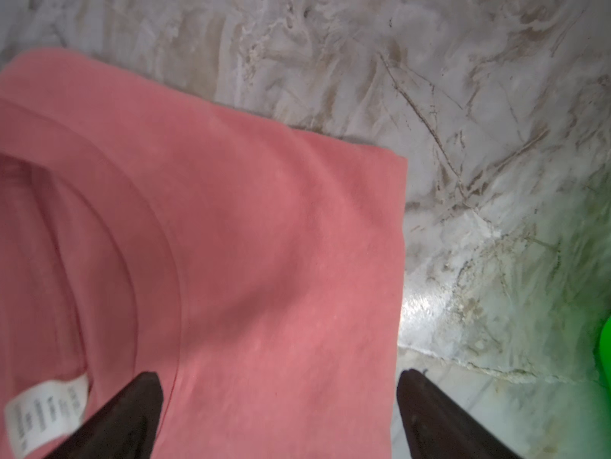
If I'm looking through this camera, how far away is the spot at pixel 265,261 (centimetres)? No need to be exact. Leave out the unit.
13

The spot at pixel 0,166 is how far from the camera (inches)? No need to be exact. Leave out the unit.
4

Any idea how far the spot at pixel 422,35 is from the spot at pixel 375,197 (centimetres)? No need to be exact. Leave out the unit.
10

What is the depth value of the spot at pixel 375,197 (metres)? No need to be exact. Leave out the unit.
0.16

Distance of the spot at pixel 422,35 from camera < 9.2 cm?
No.

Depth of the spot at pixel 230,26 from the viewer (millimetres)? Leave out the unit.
140

